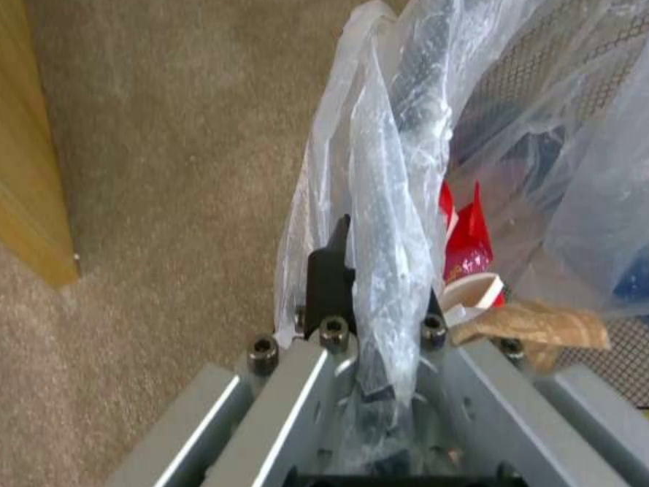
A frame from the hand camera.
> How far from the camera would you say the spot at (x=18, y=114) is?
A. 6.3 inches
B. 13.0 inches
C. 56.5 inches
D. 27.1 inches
B
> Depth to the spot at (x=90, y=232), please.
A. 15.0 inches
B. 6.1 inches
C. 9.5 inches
A
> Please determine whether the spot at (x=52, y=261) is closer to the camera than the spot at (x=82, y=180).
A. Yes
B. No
A
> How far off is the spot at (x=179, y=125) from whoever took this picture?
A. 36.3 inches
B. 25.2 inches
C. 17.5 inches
C
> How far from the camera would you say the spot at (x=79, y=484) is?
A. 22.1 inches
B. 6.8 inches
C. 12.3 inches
C
